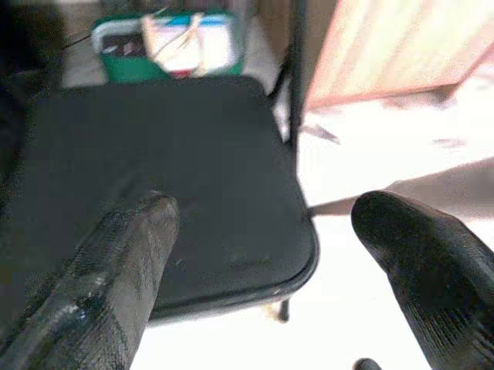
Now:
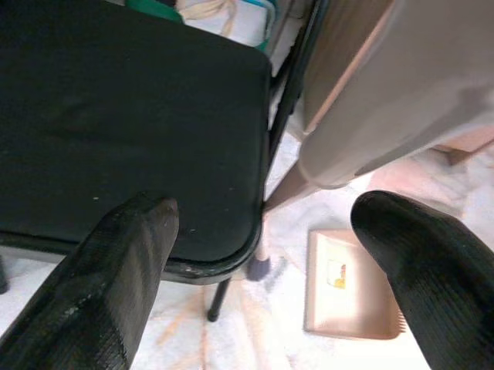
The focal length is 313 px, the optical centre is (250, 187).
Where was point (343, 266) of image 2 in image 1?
hidden
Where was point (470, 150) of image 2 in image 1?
[456, 81]
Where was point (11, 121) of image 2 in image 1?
[82, 223]
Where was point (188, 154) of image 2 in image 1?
[233, 194]
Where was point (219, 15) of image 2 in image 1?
[190, 47]
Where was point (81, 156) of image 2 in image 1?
hidden
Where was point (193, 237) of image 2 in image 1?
[268, 263]
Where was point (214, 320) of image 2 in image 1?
[287, 320]
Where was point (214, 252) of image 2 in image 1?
[290, 269]
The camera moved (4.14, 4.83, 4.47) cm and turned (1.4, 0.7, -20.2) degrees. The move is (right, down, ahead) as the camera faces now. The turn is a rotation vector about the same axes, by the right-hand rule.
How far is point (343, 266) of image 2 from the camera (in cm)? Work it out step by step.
In image 1: hidden, so can't triangulate
Estimated depth ≈ 80.4 cm
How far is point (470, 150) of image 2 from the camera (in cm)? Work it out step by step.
In image 1: (456, 81)
Lens distortion: small
Without the rotation = (456, 81) rotated by (-1.4, -0.7, 20.2) degrees = (472, 166)
Parallax in y = 166 - 150 = 16 px
Pixels from centre = 166 - 187 = -21 px
Depth = (focal length * move down - pixels from centre * move ahead) / parallax = (313 * 4.83 - (-21) * 4.47) / 16 = (1511.79 - (-93.87)) / 16 = 1605.66 / 16 = 100.4 cm
